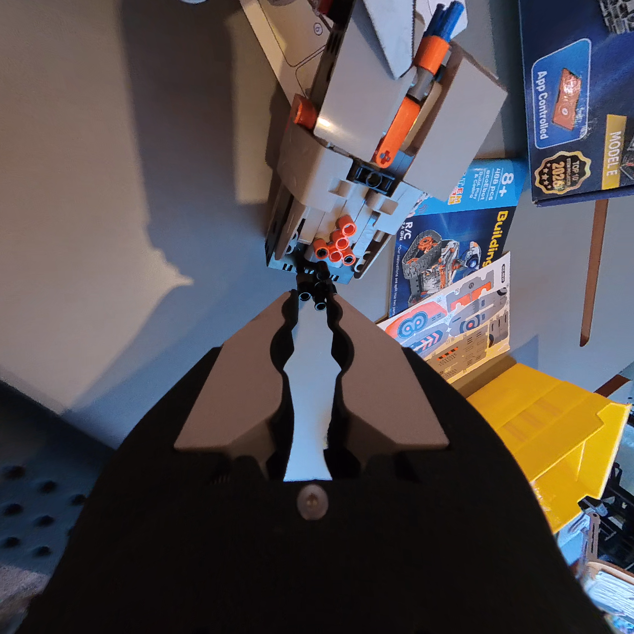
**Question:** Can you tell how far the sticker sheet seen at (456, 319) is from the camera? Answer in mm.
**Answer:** 273 mm

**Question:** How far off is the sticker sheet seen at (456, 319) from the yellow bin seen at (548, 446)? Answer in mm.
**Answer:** 150 mm

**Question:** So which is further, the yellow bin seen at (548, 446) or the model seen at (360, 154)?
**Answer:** the yellow bin

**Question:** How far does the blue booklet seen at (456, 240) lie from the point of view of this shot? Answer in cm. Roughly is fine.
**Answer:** 23 cm

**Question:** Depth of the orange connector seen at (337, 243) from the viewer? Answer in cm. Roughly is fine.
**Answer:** 14 cm

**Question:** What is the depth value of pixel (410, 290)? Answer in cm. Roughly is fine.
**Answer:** 24 cm

